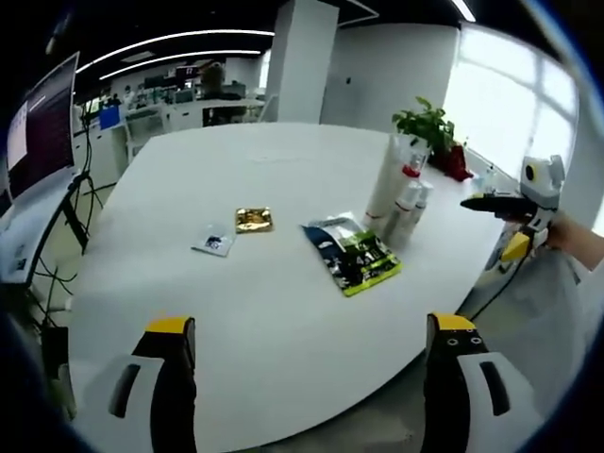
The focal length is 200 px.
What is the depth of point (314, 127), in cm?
104.7
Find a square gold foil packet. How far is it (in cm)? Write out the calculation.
Location: (250, 219)
Edge pixels: (235, 221), (271, 219)
Size in the image = √((271 - 235)² + (221 - 219)²) = 36 px
Actual size ≈ 6.5 cm
Distance from the camera = focal length · actual size / size in the image = 200 · 6.5 / 36 = 36.1 cm
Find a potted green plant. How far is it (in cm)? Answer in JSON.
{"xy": [427, 125], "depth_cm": 78.0}
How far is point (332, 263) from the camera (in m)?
0.292
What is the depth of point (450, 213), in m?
0.504
